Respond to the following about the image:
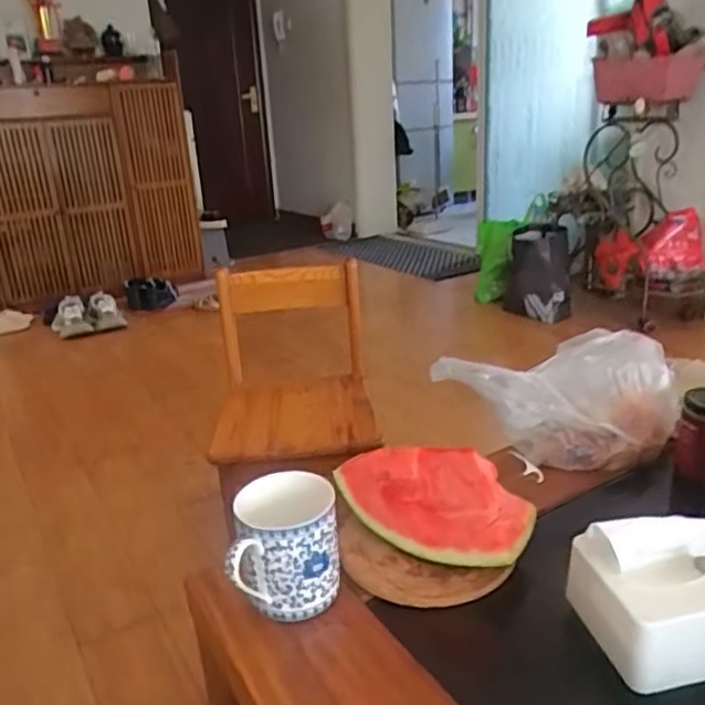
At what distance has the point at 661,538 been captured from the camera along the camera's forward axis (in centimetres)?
53.6

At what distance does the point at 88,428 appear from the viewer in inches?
77.28

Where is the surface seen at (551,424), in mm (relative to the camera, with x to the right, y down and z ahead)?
(248, 90, 814)

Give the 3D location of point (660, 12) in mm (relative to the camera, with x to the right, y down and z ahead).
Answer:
(1149, -1268, 2441)

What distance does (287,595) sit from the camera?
57.3 centimetres

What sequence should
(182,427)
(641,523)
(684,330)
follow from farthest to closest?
(684,330) → (182,427) → (641,523)

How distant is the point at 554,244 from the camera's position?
269.2cm

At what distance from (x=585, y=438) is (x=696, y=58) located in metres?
2.233

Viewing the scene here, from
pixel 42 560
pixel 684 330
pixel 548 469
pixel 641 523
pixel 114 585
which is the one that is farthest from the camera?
pixel 684 330

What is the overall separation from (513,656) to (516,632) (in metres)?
0.022

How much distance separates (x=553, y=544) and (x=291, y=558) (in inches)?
12.44

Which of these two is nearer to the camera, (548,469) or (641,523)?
(641,523)

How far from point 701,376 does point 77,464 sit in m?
1.557

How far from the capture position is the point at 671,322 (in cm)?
261.9

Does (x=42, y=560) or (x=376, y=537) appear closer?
(x=376, y=537)

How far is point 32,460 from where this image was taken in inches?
73.83

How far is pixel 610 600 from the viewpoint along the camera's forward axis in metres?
0.506

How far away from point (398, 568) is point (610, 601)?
8.00 inches

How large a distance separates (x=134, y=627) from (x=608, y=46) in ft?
8.516

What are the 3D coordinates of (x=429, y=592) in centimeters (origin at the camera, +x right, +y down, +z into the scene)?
(7.1, 22.1, 60.2)

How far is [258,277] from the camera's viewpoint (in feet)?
4.645

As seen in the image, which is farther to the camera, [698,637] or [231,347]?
[231,347]

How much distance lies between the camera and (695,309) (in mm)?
2584
